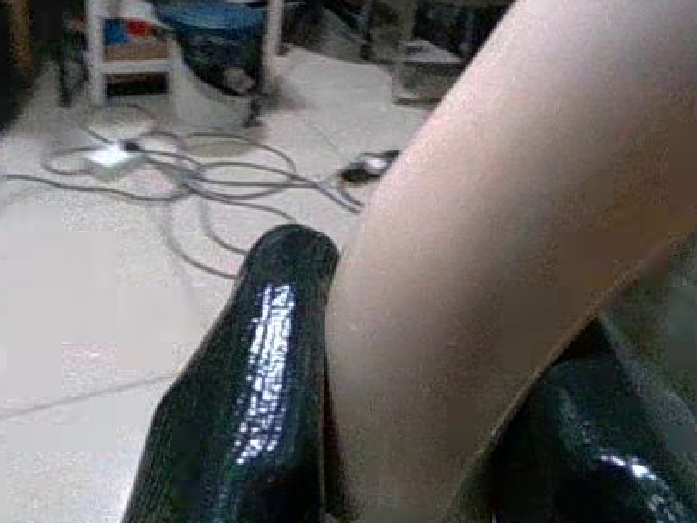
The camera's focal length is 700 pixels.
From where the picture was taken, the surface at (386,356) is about 0.063 m away.
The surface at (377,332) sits 0.063 m from the camera.
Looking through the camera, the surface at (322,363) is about 0.068 m away.
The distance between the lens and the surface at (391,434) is 0.066 m.
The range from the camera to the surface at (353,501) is 0.072 m.
